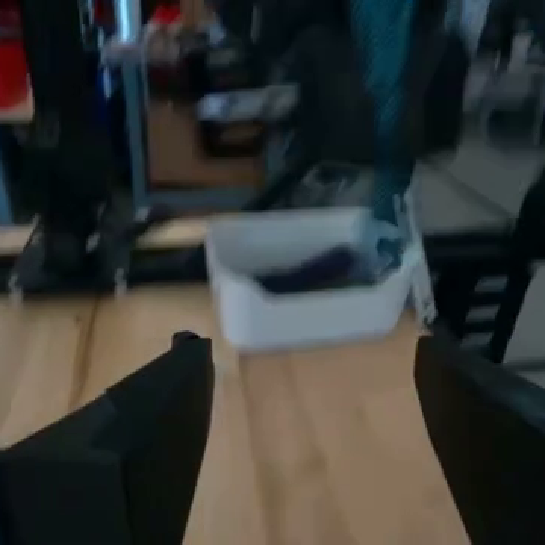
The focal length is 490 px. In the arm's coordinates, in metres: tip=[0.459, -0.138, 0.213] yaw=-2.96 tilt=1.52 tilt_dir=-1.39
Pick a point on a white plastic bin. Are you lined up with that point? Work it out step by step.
White plastic bin: pixel (258, 242)
Going straight down, the gripper lands: below the picture
Error right in the picture ~ -0.032 m
Error up in the picture ~ 0.426 m
Picture right, in the arm's axes = (cos(yaw), sin(yaw)) = (cos(-2.96), sin(-2.96)) = (-0.984, -0.181)
Picture up, in the arm's axes = (-sin(yaw), cos(yaw)) = (0.181, -0.984)
Move = error right * picture right + error up * picture up = -0.032 * (-0.984, -0.181) + 0.426 * (0.181, -0.984) = (0.109, -0.413) m
Goal = tip + move = (0.459, -0.138) + (0.109, -0.413) = (0.568, -0.551) m
Distance to move = sqrt(0.109**2 + (-0.413)**2) = 0.427 m
Lined up (within 0.02 m)? 0.427 >= 0.02, so no
